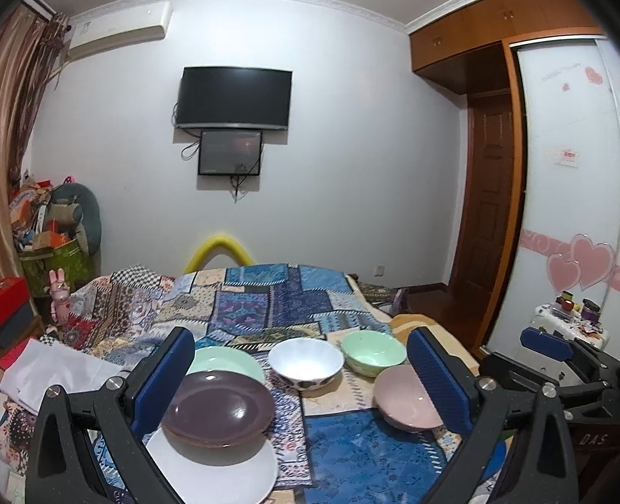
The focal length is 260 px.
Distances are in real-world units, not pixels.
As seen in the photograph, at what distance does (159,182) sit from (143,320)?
1.000 meters

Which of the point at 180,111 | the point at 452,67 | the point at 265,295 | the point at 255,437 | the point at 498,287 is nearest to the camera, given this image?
the point at 255,437

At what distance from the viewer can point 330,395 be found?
0.407 meters

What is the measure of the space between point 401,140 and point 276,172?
3.474ft

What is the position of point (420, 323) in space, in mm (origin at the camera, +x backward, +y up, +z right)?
(-619, -189, 296)

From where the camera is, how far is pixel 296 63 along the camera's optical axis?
1.455 m

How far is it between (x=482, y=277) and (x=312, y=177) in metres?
1.686

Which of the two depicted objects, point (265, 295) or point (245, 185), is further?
point (245, 185)

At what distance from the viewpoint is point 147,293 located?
2.912ft

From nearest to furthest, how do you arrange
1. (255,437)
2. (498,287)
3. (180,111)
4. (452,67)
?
(255,437), (498,287), (180,111), (452,67)

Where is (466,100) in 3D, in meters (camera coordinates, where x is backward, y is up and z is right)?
(-1.859, 1.505, 1.566)

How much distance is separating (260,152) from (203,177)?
40.0cm

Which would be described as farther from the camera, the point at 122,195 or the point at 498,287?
the point at 122,195

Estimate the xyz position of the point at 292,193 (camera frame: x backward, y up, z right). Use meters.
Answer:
(-1.717, 0.397, -0.115)

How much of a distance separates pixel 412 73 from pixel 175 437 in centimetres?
260.3

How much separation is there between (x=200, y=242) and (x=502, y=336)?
2.013 meters

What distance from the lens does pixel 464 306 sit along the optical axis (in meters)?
2.086

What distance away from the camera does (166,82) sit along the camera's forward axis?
123.1 centimetres

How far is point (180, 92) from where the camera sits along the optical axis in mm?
1231

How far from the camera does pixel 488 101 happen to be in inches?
63.50

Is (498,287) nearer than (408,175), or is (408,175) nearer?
(498,287)

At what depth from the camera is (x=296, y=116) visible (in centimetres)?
157.2

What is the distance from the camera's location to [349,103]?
164.9 centimetres
